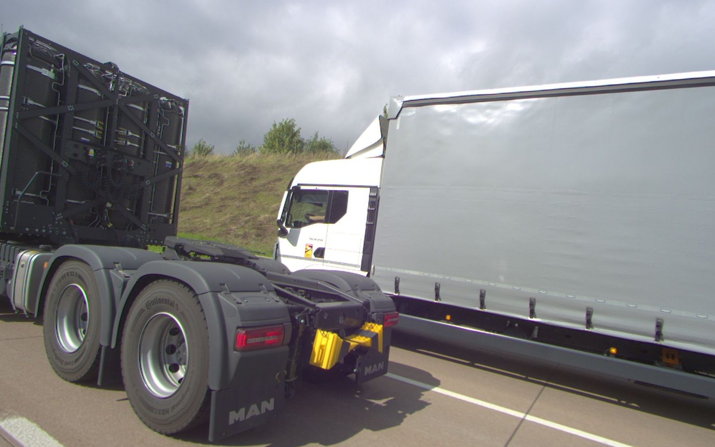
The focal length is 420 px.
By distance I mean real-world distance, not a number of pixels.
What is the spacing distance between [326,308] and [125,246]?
12.0 ft

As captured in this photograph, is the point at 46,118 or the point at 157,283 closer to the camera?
the point at 157,283

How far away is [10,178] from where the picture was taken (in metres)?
4.70

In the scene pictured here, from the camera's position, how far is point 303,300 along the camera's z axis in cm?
235

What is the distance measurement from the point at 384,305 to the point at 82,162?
12.1 feet

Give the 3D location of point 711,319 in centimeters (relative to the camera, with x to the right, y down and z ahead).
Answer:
(378, 99, 440)

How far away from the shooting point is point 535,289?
531 cm

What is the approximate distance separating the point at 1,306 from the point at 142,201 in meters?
1.80

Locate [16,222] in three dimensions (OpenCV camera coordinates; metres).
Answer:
(-3.69, 0.00, 4.55)

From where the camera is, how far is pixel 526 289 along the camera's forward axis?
536cm

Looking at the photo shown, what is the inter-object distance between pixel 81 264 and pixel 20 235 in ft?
2.88

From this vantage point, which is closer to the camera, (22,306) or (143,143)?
(22,306)

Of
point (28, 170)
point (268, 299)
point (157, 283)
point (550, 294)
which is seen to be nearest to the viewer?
point (268, 299)

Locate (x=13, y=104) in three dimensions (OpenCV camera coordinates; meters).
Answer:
(-3.88, -1.28, 4.81)

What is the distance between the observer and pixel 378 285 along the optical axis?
4.12 meters

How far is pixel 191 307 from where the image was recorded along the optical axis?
2877mm

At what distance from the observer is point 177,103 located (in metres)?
5.69

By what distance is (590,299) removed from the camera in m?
5.00

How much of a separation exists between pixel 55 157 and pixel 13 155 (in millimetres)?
748

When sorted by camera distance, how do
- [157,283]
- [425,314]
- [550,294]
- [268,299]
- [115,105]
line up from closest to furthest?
[268,299]
[157,283]
[425,314]
[115,105]
[550,294]

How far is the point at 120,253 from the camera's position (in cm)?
513

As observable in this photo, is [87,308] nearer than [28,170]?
Yes

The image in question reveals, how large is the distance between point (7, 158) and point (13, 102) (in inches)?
24.6
